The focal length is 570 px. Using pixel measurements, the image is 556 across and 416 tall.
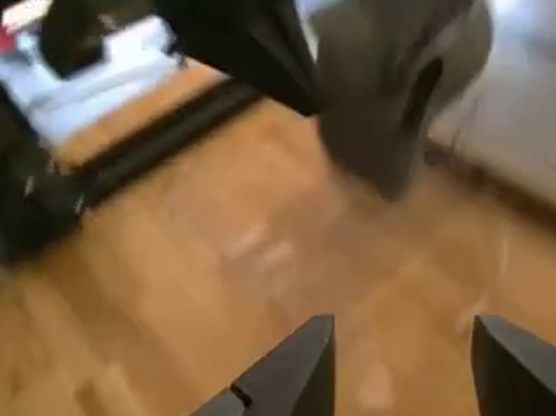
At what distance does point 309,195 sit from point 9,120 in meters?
0.319

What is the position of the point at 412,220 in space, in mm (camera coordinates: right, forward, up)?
(132, 541, -12)

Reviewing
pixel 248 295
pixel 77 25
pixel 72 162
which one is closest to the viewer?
pixel 77 25

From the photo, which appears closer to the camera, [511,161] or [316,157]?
[511,161]

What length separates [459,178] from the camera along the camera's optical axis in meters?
0.559

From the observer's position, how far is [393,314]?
473mm

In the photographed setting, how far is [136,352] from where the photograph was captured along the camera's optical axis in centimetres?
53.5

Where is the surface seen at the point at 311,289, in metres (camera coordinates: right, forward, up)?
(0.032, 0.520, -0.076)

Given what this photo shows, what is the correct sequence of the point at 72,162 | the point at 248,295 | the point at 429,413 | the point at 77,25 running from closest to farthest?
the point at 77,25 → the point at 429,413 → the point at 248,295 → the point at 72,162

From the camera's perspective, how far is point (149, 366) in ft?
1.704

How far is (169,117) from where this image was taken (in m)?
0.787

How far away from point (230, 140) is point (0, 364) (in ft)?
1.150

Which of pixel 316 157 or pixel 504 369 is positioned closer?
pixel 504 369

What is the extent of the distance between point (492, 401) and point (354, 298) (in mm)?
414

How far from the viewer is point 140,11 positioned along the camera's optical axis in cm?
24.7

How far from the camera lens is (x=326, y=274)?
528 mm

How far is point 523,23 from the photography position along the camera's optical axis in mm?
2255

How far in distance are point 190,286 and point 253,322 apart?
0.089 meters

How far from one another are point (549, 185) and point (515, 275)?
4.34 inches

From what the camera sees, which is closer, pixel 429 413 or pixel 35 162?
pixel 429 413

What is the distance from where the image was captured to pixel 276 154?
682 mm

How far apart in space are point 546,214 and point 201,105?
1.563 ft

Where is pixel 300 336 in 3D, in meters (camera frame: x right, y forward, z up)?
(0.004, 0.091, -0.021)
